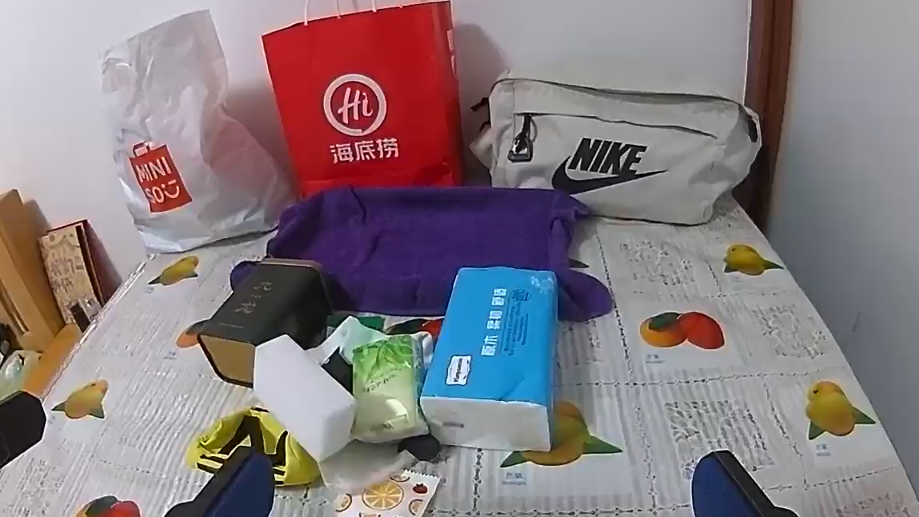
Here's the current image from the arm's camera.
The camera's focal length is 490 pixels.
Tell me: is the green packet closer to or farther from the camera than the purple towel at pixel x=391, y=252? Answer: closer
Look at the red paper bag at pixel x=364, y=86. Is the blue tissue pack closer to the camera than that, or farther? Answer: closer
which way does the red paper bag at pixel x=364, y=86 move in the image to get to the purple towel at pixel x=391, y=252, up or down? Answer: down
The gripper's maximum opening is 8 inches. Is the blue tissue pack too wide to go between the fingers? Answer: nope
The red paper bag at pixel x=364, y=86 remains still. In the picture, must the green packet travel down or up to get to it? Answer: up
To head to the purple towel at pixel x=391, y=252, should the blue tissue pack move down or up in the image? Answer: up
